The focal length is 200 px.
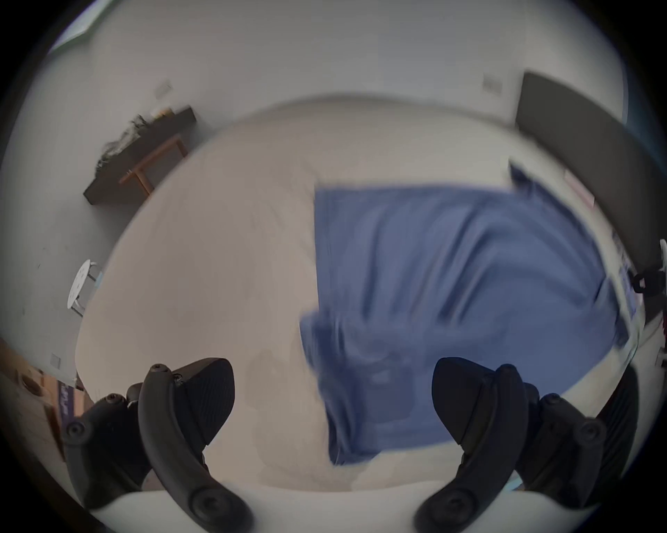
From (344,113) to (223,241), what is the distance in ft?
2.530

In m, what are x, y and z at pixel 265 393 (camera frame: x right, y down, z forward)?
(-0.070, 0.131, 0.170)

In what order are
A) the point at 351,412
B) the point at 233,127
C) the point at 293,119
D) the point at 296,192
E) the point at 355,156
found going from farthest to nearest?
the point at 233,127 > the point at 293,119 > the point at 355,156 > the point at 296,192 > the point at 351,412

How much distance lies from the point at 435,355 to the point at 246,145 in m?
0.772

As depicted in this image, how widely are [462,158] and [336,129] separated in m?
0.399

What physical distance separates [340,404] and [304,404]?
36 millimetres

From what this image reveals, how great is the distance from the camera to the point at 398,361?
178 millimetres

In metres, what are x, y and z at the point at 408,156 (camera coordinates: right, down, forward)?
(0.180, -0.266, 0.405)

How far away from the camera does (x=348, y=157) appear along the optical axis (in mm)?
414

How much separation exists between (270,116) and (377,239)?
1042 mm

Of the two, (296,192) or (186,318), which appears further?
(296,192)

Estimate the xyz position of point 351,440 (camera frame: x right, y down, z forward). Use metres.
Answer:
(0.016, 0.162, 0.137)

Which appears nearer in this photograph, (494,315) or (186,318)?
(494,315)

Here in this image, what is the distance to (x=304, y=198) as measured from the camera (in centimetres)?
33.4

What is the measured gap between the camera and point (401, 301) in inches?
8.43

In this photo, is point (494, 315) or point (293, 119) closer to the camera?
point (494, 315)

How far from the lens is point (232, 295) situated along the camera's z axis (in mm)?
239

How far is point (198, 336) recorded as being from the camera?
209mm

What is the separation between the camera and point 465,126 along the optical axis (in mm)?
596

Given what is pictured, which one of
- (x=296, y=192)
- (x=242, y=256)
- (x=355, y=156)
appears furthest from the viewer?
(x=355, y=156)

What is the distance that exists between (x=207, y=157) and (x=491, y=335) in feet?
3.121

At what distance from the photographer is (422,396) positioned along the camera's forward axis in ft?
0.508

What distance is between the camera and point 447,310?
201 mm
